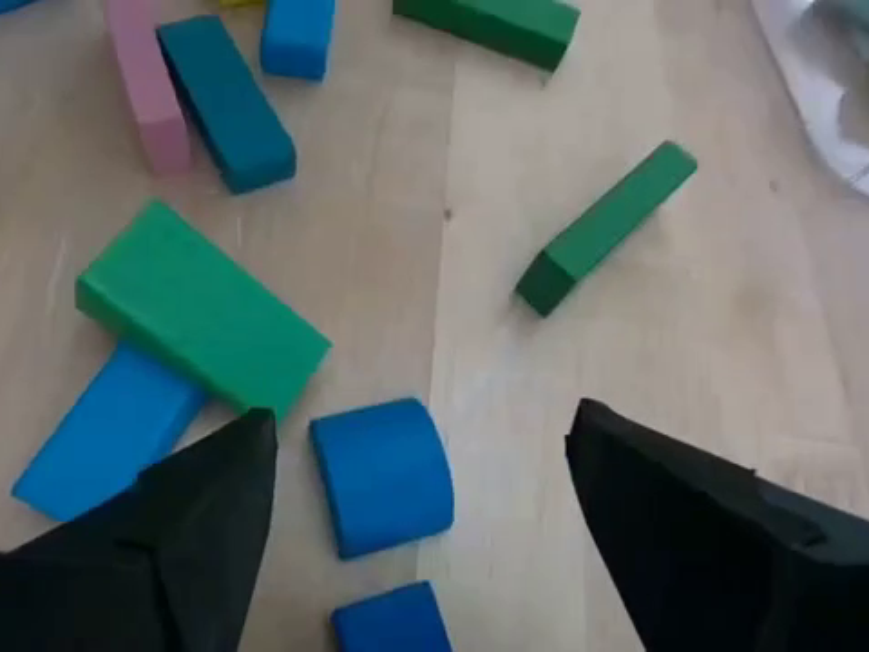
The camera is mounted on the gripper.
Q: If this photo were rotated a quarter turn clockwise, would the slim green bar located at [609, 225] end up above or below the pink bar located at [149, 82]?
A: below
Q: Viewed upside down, would the teal bar located at [223, 104] look lower in the photo than the longer blue bar located at [107, 437]?
A: yes
Q: Does the left half of the photo contain less or more of the slim green bar located at [609, 225] than the right half?
A: less
